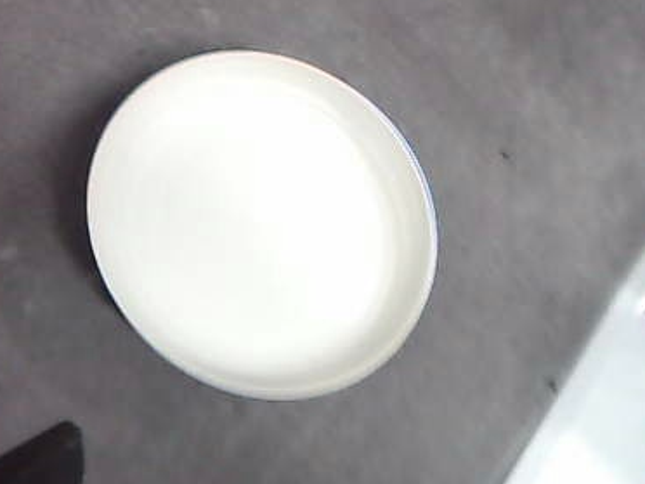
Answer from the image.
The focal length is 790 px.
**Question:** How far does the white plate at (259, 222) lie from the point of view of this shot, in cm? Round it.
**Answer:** 47cm

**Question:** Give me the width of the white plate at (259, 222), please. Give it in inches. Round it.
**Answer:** 8in

